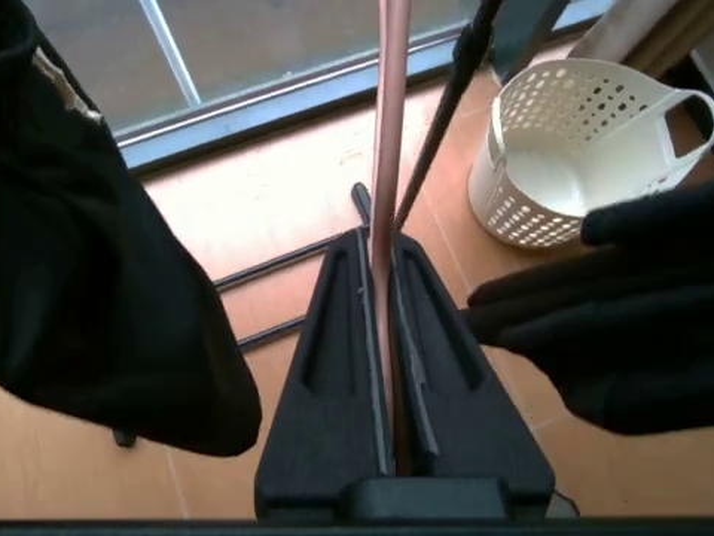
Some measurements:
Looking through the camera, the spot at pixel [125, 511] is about one hundred ten centimetres away.
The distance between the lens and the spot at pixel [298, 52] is one hundred twenty-eight centimetres.
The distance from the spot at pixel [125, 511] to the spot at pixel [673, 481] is one hundred twenty-nine centimetres.
